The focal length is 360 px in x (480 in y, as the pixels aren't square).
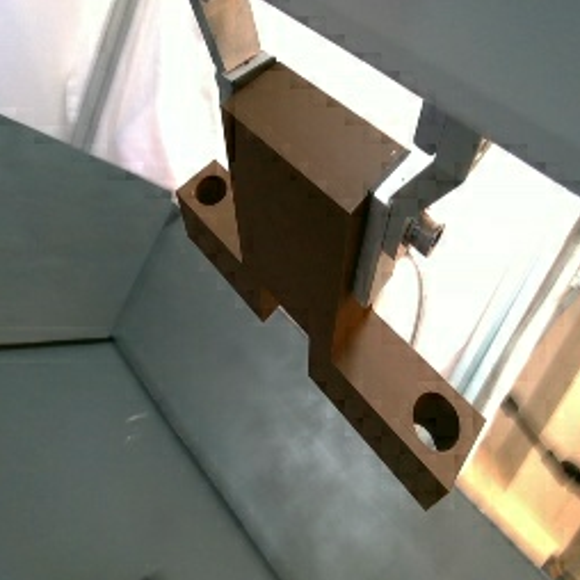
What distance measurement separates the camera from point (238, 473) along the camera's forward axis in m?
0.434

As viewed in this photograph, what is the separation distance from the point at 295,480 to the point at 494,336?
0.904 ft

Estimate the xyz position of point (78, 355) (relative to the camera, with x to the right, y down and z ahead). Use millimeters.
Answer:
(-278, 64, 461)

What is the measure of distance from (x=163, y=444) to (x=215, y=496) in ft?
0.264

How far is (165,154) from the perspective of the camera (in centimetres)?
64.0

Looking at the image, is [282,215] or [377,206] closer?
[377,206]

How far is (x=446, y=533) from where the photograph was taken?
40.9 cm

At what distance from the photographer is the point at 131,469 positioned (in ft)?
1.245

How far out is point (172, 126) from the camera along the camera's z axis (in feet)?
2.074

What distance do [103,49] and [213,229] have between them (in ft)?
1.868

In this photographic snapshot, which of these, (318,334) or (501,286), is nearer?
(318,334)

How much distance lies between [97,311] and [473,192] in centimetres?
51.4

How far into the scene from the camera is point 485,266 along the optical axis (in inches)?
17.37

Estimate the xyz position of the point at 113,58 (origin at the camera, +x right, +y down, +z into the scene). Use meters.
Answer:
(-0.319, -0.314, 0.635)

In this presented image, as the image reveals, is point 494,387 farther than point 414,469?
Yes

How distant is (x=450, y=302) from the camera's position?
462 millimetres

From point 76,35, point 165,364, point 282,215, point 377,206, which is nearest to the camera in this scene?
point 377,206

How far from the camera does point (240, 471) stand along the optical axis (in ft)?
1.426

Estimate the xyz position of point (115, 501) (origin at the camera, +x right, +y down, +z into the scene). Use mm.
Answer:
(-170, 155, 342)

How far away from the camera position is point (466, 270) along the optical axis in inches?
17.79

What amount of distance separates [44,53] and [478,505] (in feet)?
2.680

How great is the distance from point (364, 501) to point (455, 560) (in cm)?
10.6

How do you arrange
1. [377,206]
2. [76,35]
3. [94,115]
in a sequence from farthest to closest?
[94,115], [76,35], [377,206]
